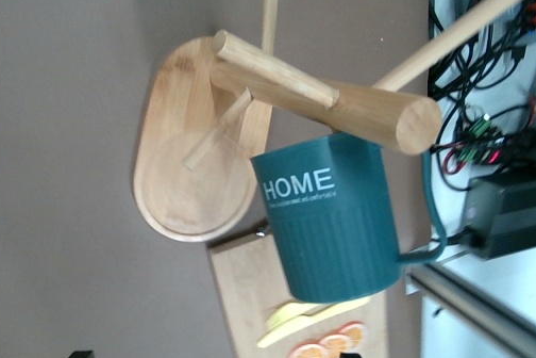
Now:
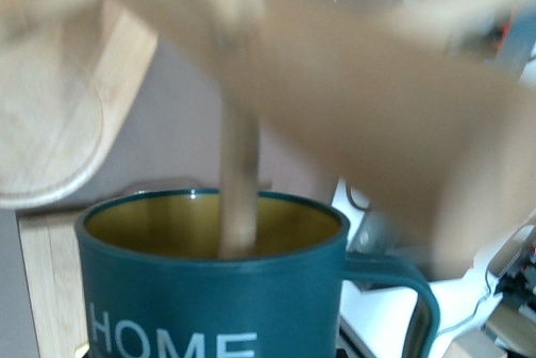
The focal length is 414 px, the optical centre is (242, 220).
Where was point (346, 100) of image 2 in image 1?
[370, 116]
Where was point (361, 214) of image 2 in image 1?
[461, 193]
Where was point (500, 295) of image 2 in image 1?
out of view
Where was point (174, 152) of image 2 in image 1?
hidden
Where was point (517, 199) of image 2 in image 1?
[420, 127]
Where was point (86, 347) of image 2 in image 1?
[265, 340]
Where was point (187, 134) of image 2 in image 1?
hidden
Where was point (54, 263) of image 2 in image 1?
[235, 275]
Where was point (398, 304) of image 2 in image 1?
[533, 273]
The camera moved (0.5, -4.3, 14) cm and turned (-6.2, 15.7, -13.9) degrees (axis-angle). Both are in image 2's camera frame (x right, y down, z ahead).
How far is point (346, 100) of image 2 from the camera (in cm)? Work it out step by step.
Same point in image 1: (370, 116)
Lens distortion: small
With the camera's turn undone = (370, 116) rotated by (6.2, -15.7, 13.9) degrees = (281, 94)
Parallax in x = 281 - 346 = -65 px
Pixels from centre = 281 - 242 = 39 px
Depth = (focal length * move right - pixels from centre * move ahead) / parallax = (414 * 0.5 - 39 * 14) / (-65) = (207 - 546) / (-65) = -339 / (-65) = 5.2 cm
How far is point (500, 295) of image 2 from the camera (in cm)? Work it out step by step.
Same point in image 1: out of view, so can't triangulate
Depth by eye: about 99.3 cm
